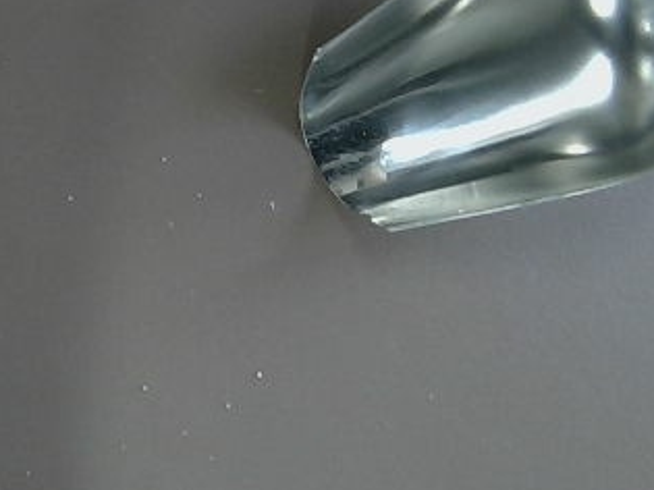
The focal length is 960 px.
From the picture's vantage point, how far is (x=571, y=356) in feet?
1.259

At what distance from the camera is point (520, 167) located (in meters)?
0.355

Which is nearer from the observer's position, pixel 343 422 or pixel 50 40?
pixel 50 40

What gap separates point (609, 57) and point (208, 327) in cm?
17.4

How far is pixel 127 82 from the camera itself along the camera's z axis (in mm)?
349

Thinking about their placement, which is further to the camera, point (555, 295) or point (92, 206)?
point (555, 295)

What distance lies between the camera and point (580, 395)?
38.6 centimetres

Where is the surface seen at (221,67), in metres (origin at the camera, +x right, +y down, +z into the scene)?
(-0.039, -0.067, 0.354)

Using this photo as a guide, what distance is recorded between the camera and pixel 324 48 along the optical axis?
352 mm

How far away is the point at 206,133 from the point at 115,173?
37mm

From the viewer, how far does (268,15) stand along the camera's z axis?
0.355m

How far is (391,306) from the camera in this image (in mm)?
372

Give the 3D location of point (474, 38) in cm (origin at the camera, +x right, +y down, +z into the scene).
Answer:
(5.2, -7.3, 34.0)

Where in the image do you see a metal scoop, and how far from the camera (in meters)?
[518,65], 0.343 meters

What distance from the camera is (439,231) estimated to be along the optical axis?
1.221 feet

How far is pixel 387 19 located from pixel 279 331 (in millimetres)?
122

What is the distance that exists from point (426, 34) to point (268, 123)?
6.7cm
